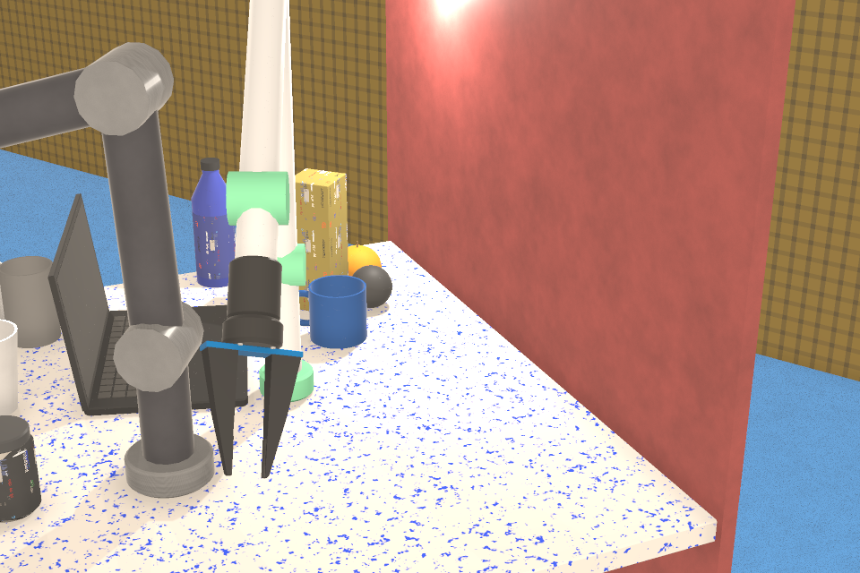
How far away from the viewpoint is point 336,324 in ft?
6.256

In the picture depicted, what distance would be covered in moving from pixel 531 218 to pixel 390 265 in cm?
45.5

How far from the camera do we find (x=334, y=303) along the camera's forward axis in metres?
1.894

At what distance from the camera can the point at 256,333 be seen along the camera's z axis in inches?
51.19

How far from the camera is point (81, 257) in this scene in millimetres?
1851

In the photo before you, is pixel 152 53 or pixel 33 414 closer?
pixel 152 53

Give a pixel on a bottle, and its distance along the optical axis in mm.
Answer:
[211, 227], 2086 mm

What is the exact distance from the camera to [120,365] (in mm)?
1494

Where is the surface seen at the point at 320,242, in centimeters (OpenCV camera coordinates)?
(-16.6, -6.7, 198.9)

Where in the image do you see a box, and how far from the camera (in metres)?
[322,225], 1.977 metres

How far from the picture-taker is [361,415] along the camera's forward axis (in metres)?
1.738

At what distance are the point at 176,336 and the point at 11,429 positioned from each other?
214mm

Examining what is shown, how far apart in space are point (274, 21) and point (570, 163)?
1.404ft

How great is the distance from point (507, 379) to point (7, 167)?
419.8 centimetres

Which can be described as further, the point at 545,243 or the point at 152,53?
the point at 545,243

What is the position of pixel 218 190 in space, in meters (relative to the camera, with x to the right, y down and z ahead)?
(-0.333, -0.152, 2.075)

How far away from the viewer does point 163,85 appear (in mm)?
1411

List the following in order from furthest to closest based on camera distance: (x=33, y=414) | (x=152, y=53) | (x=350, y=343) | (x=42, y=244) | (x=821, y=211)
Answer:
(x=42, y=244), (x=821, y=211), (x=350, y=343), (x=33, y=414), (x=152, y=53)

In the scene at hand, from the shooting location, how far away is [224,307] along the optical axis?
202.6cm
